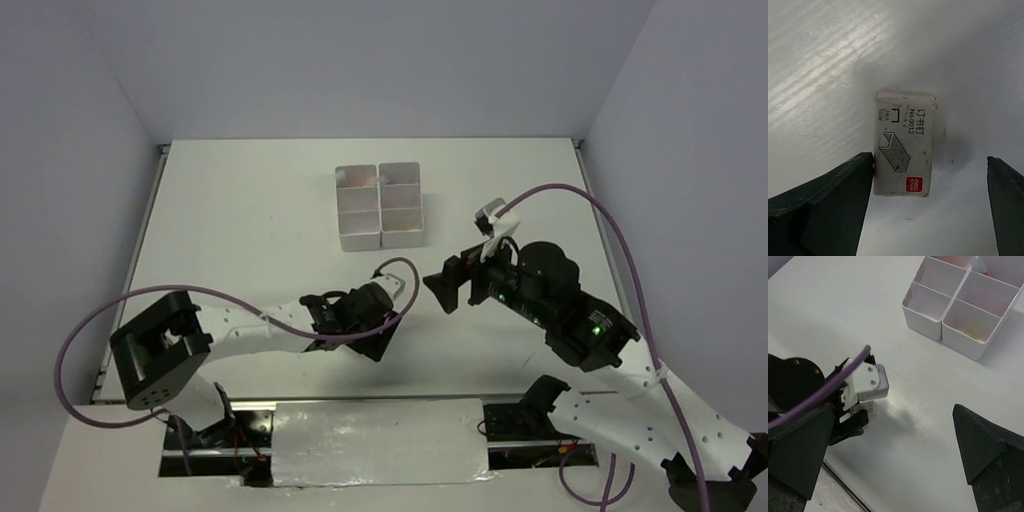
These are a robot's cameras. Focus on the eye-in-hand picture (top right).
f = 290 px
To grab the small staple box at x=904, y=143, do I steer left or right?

left

